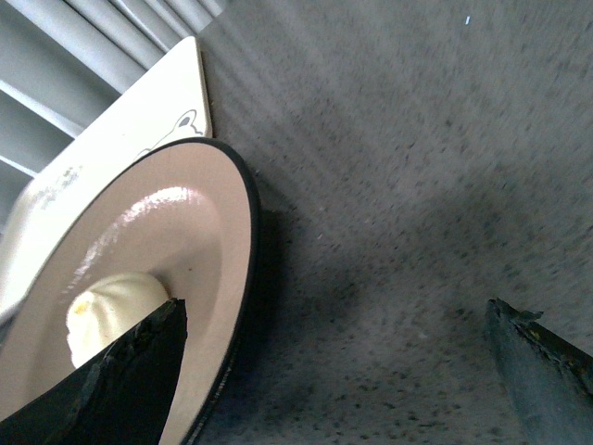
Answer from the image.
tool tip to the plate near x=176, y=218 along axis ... 134 mm
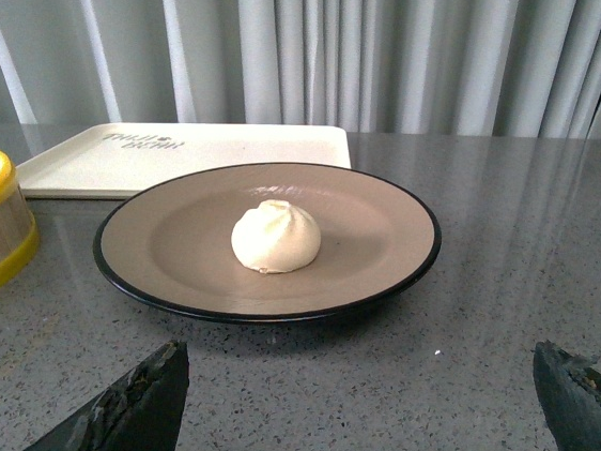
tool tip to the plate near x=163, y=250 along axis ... 176 mm
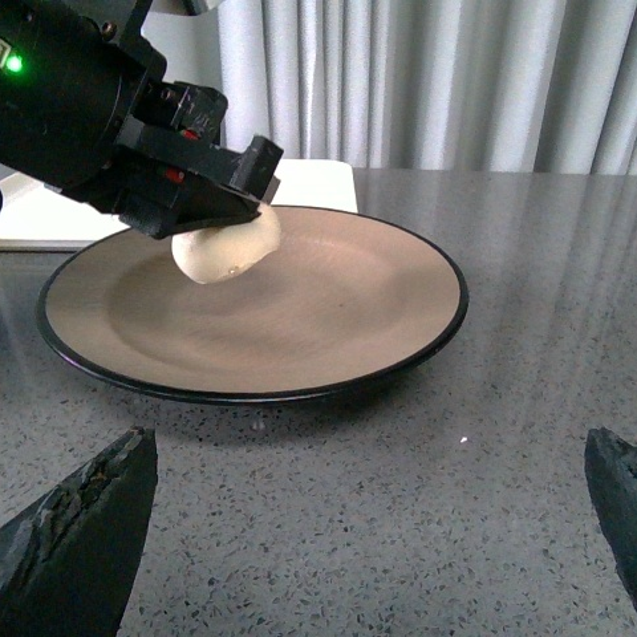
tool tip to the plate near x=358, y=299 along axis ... 205 mm
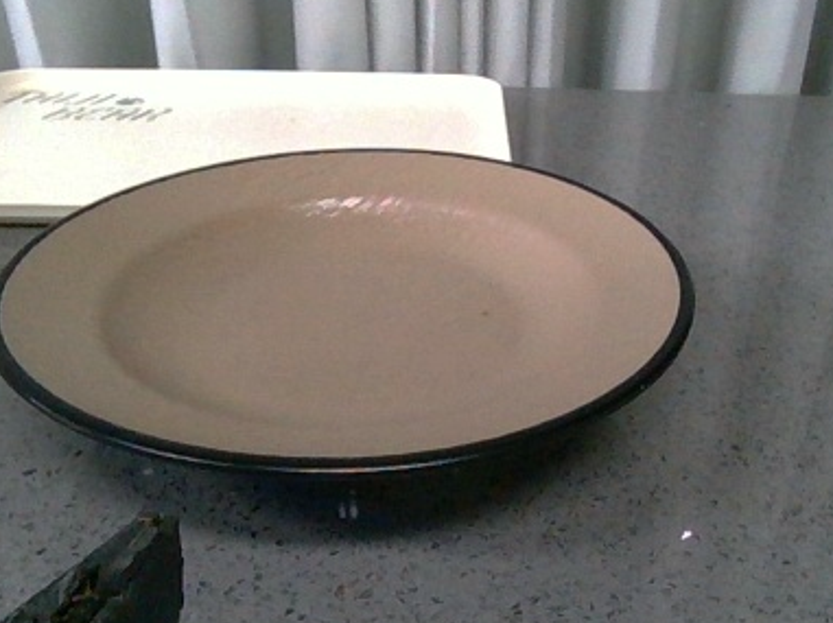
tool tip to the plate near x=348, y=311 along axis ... 213 mm
